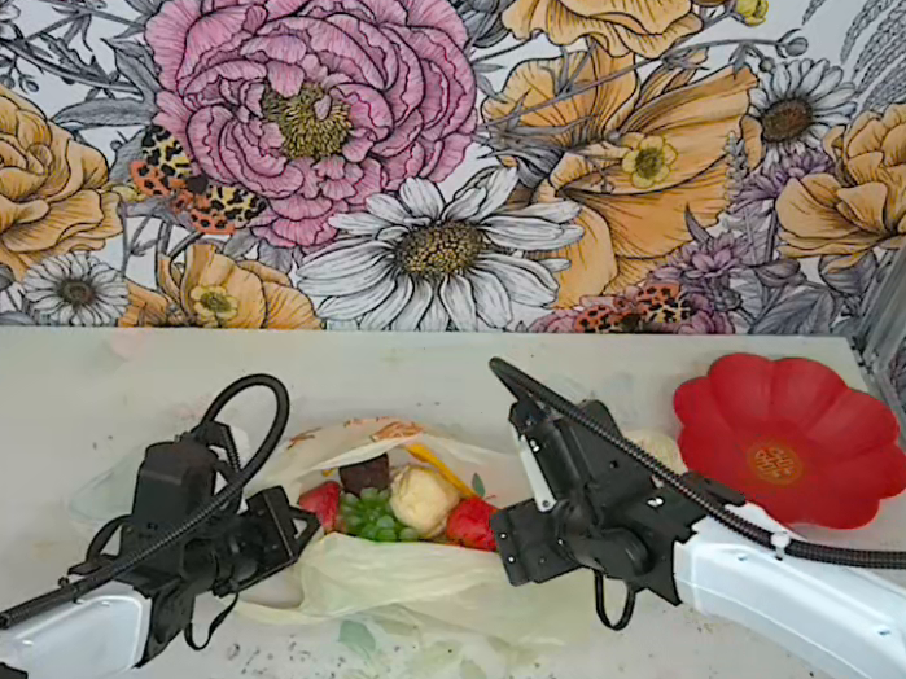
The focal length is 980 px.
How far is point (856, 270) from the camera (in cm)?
120.2
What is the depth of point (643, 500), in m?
0.66
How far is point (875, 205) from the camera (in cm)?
113.1
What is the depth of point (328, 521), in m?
1.02
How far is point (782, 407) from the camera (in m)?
1.17
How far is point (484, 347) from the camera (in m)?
1.25
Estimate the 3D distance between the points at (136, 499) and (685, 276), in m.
0.77
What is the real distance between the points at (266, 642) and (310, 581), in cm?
9.1
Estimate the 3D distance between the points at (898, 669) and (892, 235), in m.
0.83
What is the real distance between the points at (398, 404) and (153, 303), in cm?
33.9
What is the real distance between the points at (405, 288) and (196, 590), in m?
0.59
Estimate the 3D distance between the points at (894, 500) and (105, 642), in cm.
83.8
